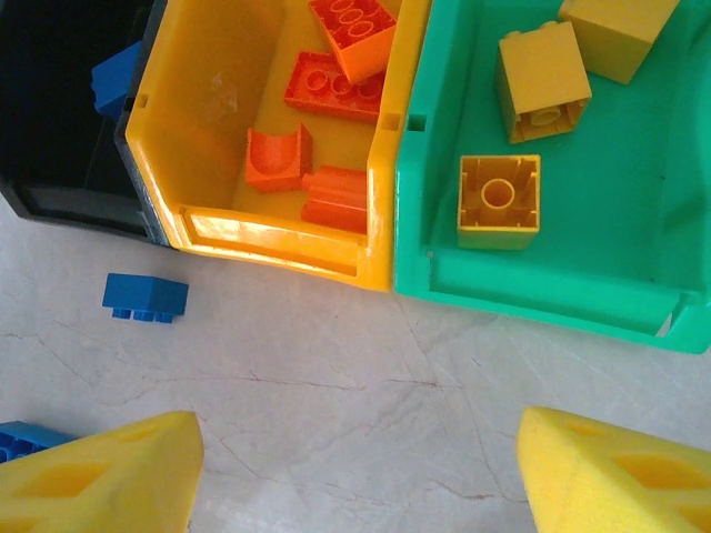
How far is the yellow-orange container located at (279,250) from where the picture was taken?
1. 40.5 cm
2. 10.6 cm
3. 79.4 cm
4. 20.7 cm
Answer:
4
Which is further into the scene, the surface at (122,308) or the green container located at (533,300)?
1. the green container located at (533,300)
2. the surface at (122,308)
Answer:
2
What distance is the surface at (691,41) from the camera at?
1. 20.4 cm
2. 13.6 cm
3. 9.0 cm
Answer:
1
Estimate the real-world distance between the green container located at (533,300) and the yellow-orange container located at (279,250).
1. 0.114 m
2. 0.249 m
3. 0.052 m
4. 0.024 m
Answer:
1
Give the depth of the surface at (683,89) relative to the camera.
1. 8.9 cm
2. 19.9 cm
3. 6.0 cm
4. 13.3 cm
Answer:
2
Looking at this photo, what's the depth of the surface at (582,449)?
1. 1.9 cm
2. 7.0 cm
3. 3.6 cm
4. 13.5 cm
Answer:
2
